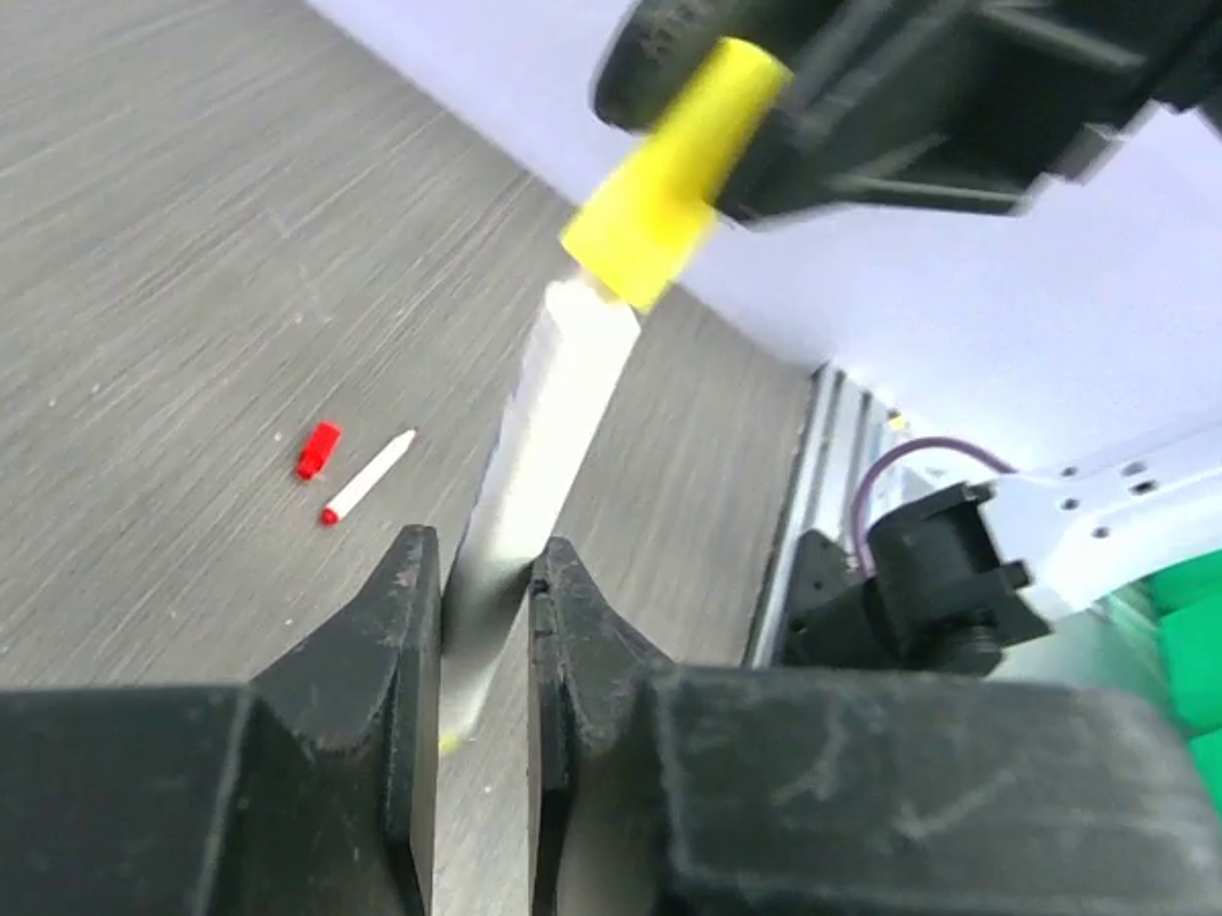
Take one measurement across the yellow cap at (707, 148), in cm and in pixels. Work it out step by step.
Physical size ≈ 3.1 cm
Endpoints: (598, 279), (779, 63)
Size in the image = √((779 − 598)² + (279 − 63)²) = 282 px
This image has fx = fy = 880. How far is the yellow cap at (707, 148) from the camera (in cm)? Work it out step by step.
Distance = focal length × physical size ÷ size in the image = 880 × 3.1 ÷ 282 = 9.7 cm
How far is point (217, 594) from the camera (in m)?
0.397
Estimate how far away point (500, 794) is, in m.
0.405
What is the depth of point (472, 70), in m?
0.719
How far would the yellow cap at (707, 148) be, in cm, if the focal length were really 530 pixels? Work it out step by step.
Distance = focal length × physical size ÷ size in the image = 530 × 3.1 ÷ 282 = 5.8 cm
